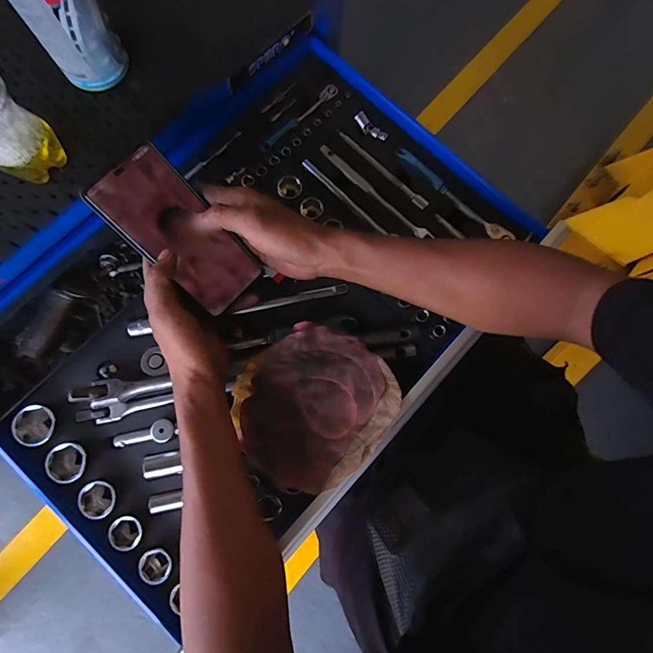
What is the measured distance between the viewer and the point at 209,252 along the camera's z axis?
386mm

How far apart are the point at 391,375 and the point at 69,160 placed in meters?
0.391

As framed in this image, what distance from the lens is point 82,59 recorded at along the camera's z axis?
357 millimetres

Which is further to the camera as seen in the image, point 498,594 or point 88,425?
point 88,425

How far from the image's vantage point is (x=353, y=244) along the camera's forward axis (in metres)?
0.366

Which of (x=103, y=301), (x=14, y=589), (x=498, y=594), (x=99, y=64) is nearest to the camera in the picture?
(x=498, y=594)

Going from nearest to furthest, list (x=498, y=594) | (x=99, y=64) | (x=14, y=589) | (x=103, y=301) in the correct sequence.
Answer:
(x=498, y=594) < (x=99, y=64) < (x=103, y=301) < (x=14, y=589)

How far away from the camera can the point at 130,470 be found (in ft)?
1.310

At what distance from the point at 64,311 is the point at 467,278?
44.0 cm

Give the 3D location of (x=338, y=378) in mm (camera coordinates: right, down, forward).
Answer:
(13, 56, 406)

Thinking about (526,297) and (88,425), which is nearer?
(526,297)

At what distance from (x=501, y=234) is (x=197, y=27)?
1.370 ft

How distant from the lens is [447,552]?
366 millimetres

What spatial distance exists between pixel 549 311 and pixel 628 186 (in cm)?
163.1

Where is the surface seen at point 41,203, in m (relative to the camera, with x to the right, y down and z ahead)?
(-0.276, -0.119, 0.368)

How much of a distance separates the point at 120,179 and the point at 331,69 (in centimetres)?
31.9

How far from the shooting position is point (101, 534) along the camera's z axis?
37.7cm

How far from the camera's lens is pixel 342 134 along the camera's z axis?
19.22 inches

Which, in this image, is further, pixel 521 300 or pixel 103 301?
pixel 103 301

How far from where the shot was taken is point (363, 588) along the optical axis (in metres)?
0.439

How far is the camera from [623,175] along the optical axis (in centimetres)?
154.1

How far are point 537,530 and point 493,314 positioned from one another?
0.634 ft

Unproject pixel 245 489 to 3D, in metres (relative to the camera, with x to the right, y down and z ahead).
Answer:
(-0.074, 0.148, 0.346)
